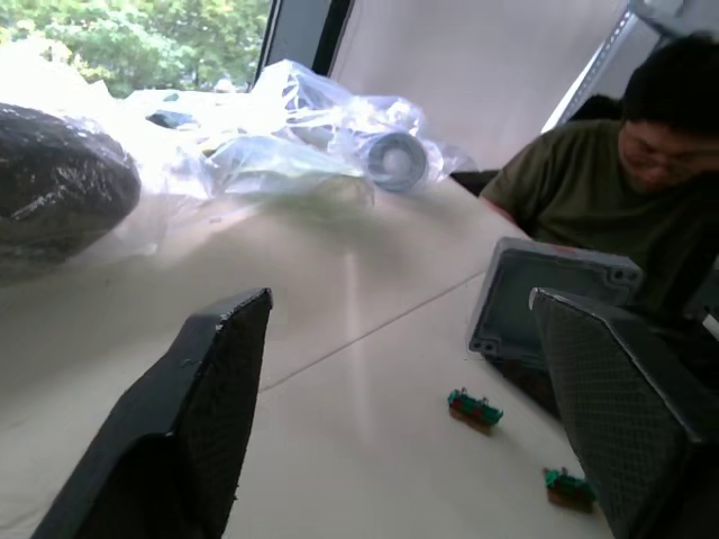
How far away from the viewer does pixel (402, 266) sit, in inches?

21.3 in

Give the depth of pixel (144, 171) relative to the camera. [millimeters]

374 mm

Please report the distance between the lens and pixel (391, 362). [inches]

16.2 in

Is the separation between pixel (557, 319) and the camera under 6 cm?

no

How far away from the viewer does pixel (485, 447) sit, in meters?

0.370 m

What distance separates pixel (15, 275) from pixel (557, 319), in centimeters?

37.2 cm

